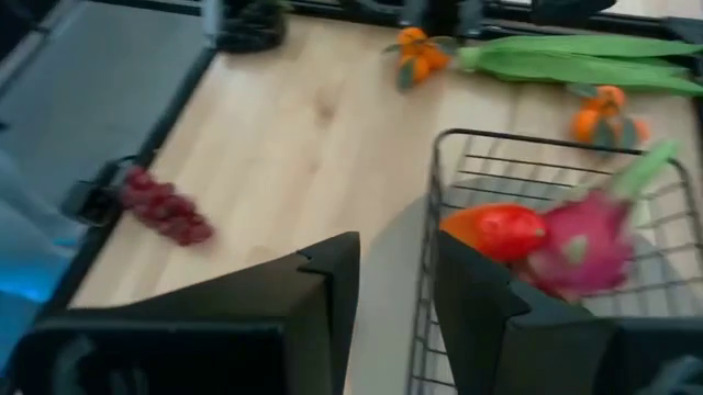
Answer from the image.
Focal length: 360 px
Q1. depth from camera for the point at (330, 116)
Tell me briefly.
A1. The depth of the point at (330, 116) is 532 millimetres.

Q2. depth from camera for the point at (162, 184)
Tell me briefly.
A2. The depth of the point at (162, 184) is 450 millimetres.

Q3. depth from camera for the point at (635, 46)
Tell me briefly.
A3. The depth of the point at (635, 46) is 482 millimetres.

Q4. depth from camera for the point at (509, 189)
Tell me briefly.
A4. The depth of the point at (509, 189) is 458 millimetres.

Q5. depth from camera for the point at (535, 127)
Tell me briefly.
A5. The depth of the point at (535, 127) is 496 millimetres.

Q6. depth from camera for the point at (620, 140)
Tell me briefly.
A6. The depth of the point at (620, 140) is 430 millimetres.

